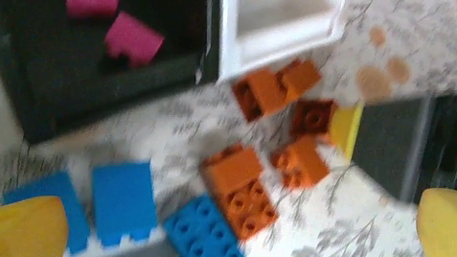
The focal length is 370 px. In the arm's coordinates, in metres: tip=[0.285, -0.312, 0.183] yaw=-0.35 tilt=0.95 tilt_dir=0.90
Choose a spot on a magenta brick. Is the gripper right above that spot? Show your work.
Magenta brick: pixel (129, 38)
Going straight down, the gripper lands at: (144, 230)
Gap right in the image ≈ -0.020 m
Gap up in the image ≈ 0.111 m
Image right, in the arm's axes = (cos(yaw), sin(yaw)) = (cos(-0.35), sin(-0.35)) = (0.939, -0.343)
Image up, in the arm's axes = (-sin(yaw), cos(yaw)) = (0.343, 0.939)
Move = gap right × image right + gap up × image up = -0.020 × (0.939, -0.343) + 0.111 × (0.343, 0.939) = (0.019, 0.111) m
Goal = tip + move = (0.285, -0.312) + (0.019, 0.111) = (0.304, -0.201) m
Distance to move = √(0.019² + 0.111²) = 0.113 m
Lined up (within 0.02 m)? 0.113 ≥ 0.02, so no
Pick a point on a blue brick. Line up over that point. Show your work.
Blue brick: pixel (123, 198)
Going straight down, the gripper lands at: (144, 230)
Gap right in the image ≈ -0.012 m
Gap up in the image ≈ 0.016 m
Image right, in the arm's axes = (cos(yaw), sin(yaw)) = (cos(-0.35), sin(-0.35)) = (0.939, -0.343)
Image up, in the arm's axes = (-sin(yaw), cos(yaw)) = (0.343, 0.939)
Move = gap right × image right + gap up × image up = -0.012 × (0.939, -0.343) + 0.016 × (0.343, 0.939) = (-0.006, 0.019) m
Goal = tip + move = (0.285, -0.312) + (-0.006, 0.019) = (0.279, -0.293) m
Distance to move = √((-0.006)² + 0.019²) = 0.01992 m
Already lined up (within 0.02 m)? 0.01992 < 0.02, so yes
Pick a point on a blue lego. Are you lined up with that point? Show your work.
Blue lego: pixel (204, 240)
Going straight down, the gripper lands at: (144, 230)
Gap right in the image ≈ 0.039 m
Gap up in the image ≈ -0.005 m
Image right, in the arm's axes = (cos(yaw), sin(yaw)) = (cos(-0.35), sin(-0.35)) = (0.939, -0.343)
Image up, in the arm's axes = (-sin(yaw), cos(yaw)) = (0.343, 0.939)
Move = gap right × image right + gap up × image up = 0.039 × (0.939, -0.343) + (-0.005) × (0.343, 0.939) = (0.035, -0.018) m
Goal = tip + move = (0.285, -0.312) + (0.035, -0.018) = (0.320, -0.330) m
Distance to move = √(0.035² + (-0.018)²) = 0.039 m
Lined up (within 0.02 m)? 0.039 ≥ 0.02, so no
